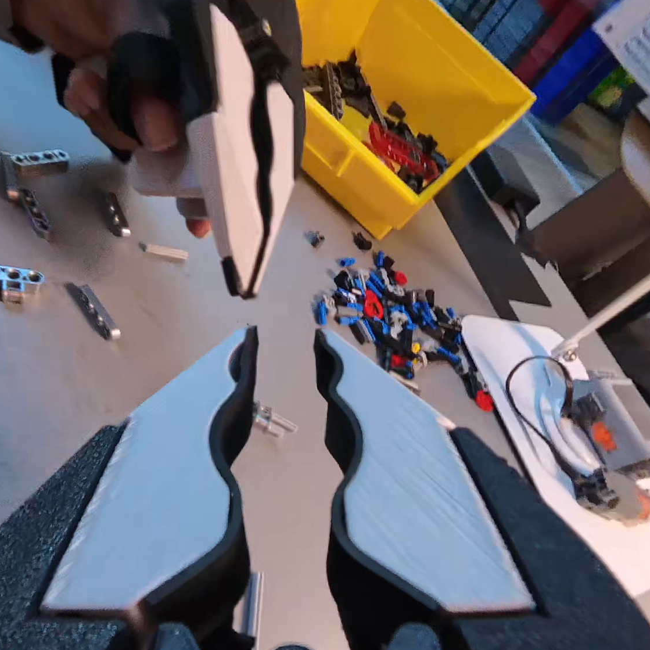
Is the grey axle pin at (274, 420) further away from the camera than the yellow bin at (416, 91)? Nope.
Is the spot at pixel (534, 280) further away from the camera than the spot at pixel (560, 126)? Nope.
Is the spot at pixel (415, 38) further away from the camera than the spot at pixel (559, 102)? Nope.
Is the spot at pixel (271, 342) further away from the camera than the spot at pixel (219, 351)? Yep.
is the camera less than 5 inches away from the spot at pixel (24, 587) Yep.
